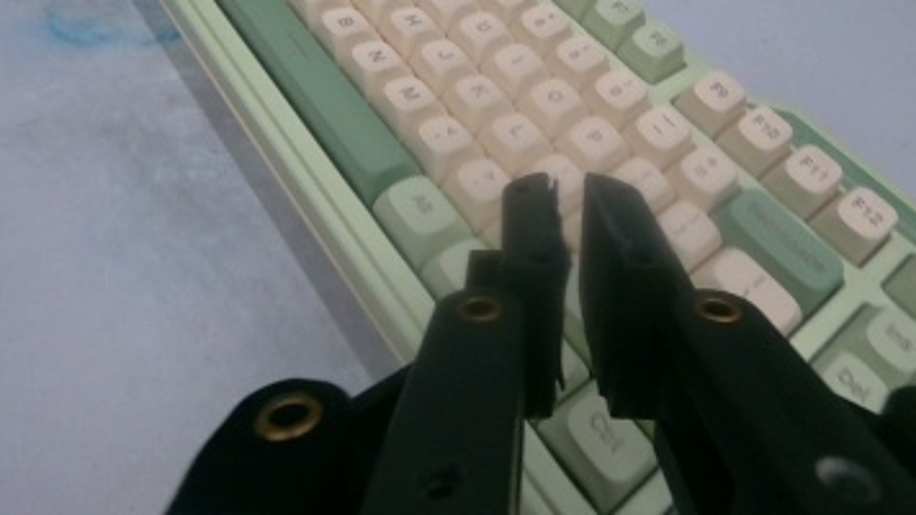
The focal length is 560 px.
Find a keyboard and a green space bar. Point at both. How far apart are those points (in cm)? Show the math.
Keyboard: pixel (433, 57), depth: about 17.7 cm
Green space bar: pixel (369, 155), depth: about 15.2 cm
Difference across the image: about 3.6 cm
Depth difference = 17.7 - 15.2 = 2.5 cm
Straight-line distance = sqrt(difference across the image^2 + depth difference^2) = sqrt(3.6^2 + 2.5^2) = 4.4 cm
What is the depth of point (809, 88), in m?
0.258
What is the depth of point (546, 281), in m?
0.078
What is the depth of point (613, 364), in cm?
8.0
